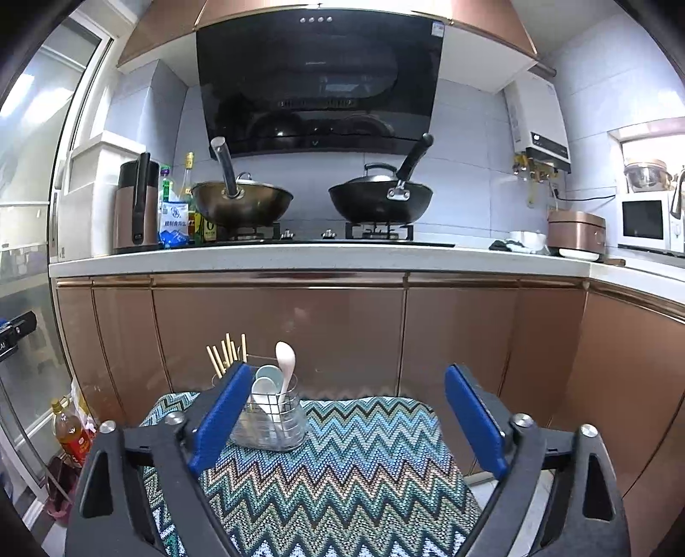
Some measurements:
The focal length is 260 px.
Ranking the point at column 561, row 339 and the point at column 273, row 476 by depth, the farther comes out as the point at column 561, row 339.
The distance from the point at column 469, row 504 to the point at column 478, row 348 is 37.4 centimetres.
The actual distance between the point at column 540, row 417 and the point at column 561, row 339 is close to 28.9 centimetres.
